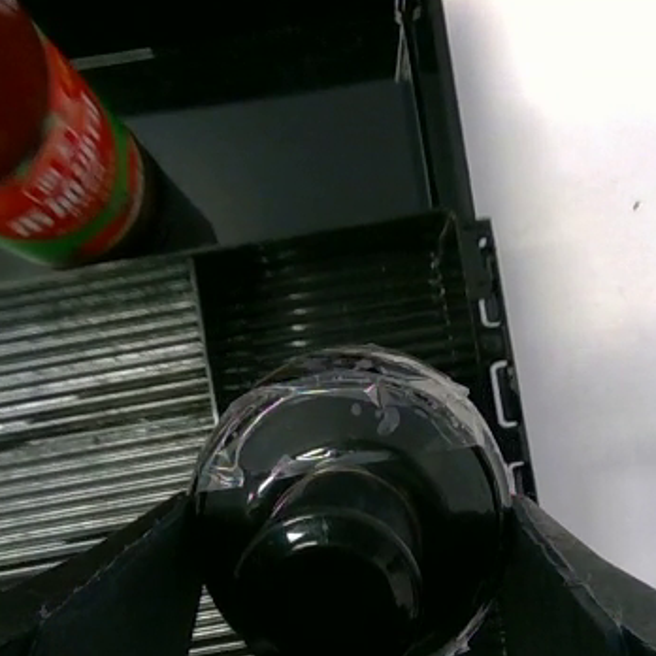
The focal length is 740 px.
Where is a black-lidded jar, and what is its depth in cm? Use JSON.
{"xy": [353, 485], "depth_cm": 11.3}
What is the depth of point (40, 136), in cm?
16.2
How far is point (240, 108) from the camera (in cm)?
24.2
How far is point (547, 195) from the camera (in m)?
0.245
